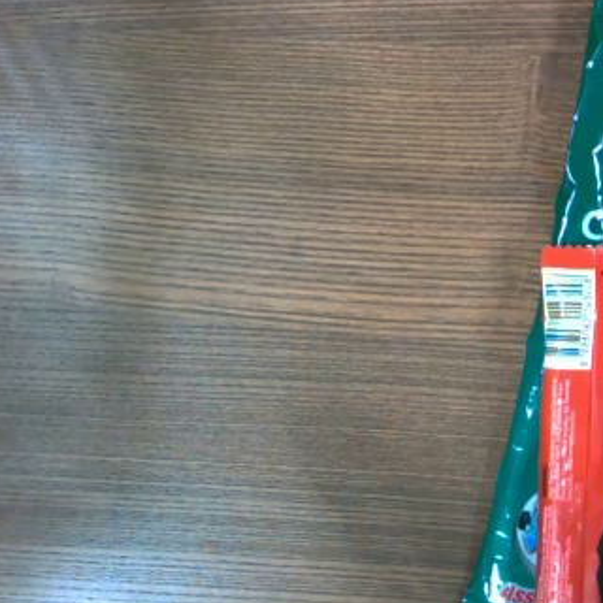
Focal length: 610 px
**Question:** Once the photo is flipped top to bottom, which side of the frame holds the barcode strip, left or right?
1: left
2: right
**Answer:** 2

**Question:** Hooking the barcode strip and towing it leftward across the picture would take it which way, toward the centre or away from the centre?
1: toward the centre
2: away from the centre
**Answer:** 1

